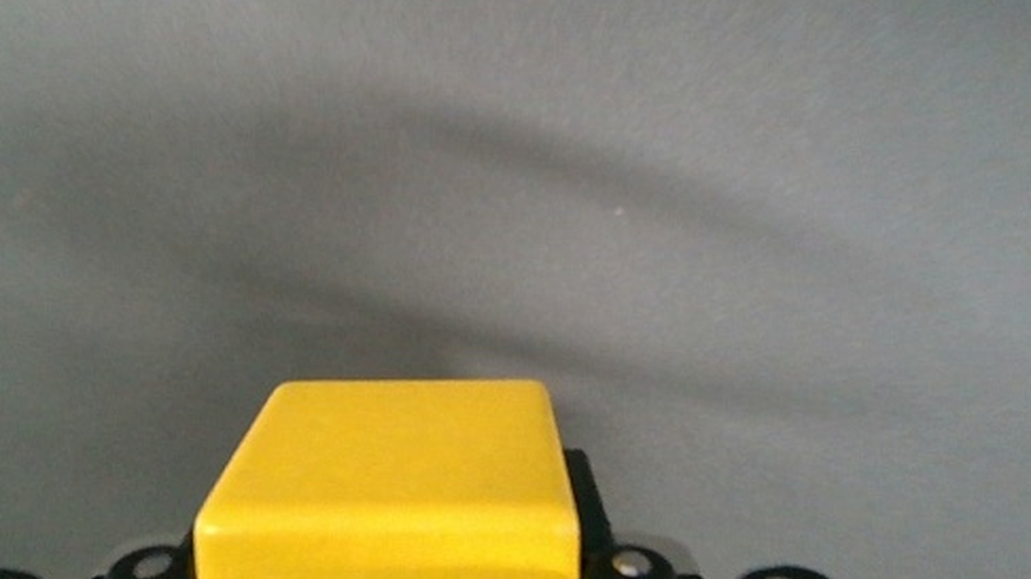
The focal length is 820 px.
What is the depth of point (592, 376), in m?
0.192
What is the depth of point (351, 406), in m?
0.145
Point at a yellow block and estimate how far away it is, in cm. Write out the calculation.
Position in the image: (389, 529)
Edge pixels: (196, 549), (578, 549)
Size in pixels = 578 − 196 = 382 px
Actual size ≈ 5.1 cm
Distance = focal length × actual size ÷ size in pixels = 820 × 5.1 ÷ 382 = 10.9 cm
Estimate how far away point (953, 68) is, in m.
0.175
